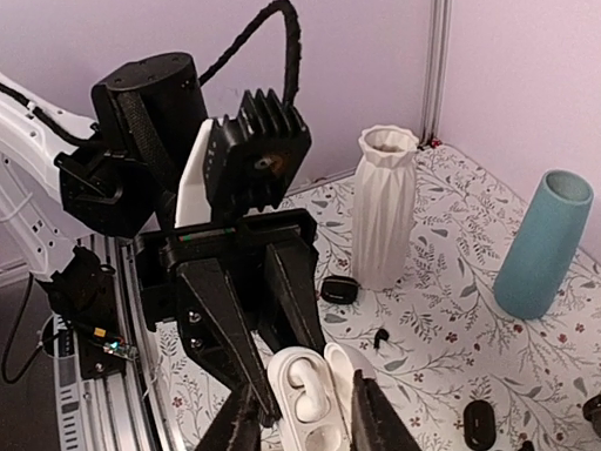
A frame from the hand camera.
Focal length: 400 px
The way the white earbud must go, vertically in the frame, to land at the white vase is up.
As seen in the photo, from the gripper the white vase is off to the right.
